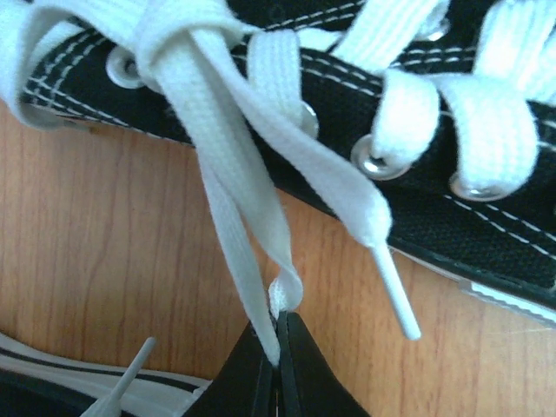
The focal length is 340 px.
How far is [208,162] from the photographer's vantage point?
0.062 m

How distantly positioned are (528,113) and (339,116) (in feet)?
0.087

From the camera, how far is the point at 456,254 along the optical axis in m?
0.061

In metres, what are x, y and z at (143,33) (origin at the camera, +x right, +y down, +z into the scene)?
(-0.022, -0.030, 0.058)

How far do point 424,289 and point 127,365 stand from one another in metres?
0.100

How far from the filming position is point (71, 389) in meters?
0.091

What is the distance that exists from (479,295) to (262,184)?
5.0 centimetres

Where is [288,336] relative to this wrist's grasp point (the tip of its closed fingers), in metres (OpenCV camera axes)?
(0.003, -0.006, -0.018)

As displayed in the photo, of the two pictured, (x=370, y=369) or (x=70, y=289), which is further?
(x=70, y=289)

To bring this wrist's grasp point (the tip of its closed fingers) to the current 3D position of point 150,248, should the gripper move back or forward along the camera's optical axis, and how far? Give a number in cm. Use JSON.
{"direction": "forward", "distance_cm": 1.9}

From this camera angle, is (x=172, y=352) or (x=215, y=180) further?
(x=172, y=352)

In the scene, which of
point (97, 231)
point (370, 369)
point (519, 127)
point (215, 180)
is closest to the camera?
point (519, 127)

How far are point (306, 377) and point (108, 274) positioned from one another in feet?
0.283

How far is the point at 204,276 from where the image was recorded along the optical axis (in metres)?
0.109

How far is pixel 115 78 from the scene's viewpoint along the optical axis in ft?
0.219

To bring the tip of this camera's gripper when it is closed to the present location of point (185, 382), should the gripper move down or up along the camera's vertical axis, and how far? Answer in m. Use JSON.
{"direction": "down", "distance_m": 0.019}

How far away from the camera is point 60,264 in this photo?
12.3 centimetres

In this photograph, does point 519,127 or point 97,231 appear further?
point 97,231

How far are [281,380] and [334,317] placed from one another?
33 mm

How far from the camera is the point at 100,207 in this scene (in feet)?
0.388

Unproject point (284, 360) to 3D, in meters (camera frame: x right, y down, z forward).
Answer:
(0.002, 0.032, 0.071)

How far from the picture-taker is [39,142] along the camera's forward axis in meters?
0.124

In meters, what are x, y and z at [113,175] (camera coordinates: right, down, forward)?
(-0.056, -0.012, 0.117)

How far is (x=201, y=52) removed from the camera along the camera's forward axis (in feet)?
0.187

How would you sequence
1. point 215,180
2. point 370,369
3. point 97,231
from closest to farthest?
point 215,180 → point 370,369 → point 97,231

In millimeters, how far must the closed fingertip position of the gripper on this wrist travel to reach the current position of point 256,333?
19

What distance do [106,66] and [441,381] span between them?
113 mm
